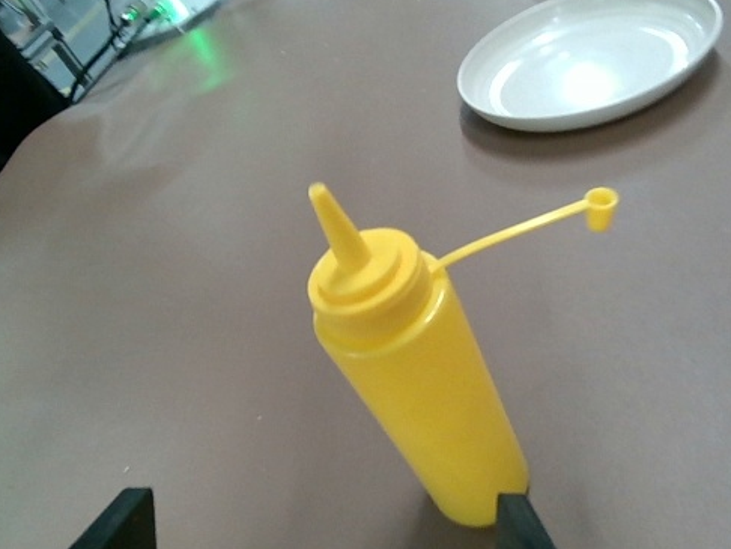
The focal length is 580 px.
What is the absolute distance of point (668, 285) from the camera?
1.029ft

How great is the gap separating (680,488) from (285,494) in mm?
196

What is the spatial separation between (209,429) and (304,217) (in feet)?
0.654

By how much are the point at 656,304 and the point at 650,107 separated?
7.26 inches

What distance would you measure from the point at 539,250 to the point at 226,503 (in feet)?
0.796

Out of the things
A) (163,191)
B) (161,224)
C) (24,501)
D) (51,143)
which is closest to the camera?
(24,501)

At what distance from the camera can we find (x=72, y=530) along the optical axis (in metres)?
0.358

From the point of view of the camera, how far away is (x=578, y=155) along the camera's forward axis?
415 mm

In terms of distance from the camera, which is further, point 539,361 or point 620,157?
point 620,157

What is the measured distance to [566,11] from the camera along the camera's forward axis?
530mm

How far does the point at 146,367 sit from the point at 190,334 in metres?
0.041

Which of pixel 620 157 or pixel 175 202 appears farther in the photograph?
pixel 175 202

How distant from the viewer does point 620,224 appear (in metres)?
0.356

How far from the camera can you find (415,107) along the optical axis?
55.2 centimetres

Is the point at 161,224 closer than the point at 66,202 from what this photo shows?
Yes

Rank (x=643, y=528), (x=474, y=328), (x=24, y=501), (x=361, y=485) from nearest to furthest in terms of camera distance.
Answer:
(x=643, y=528) < (x=361, y=485) < (x=474, y=328) < (x=24, y=501)

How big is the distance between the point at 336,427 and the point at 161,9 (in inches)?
39.40

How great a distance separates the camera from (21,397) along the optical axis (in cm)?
47.7

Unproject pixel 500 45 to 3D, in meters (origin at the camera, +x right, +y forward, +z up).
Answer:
(0.123, 0.534, 0.208)

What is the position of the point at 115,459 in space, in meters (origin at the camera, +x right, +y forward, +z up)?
(-0.169, 0.388, -0.125)

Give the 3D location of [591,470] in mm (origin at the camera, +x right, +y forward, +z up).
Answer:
(104, 262, -90)

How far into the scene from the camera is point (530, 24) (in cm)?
53.6

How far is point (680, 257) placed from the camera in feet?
1.059
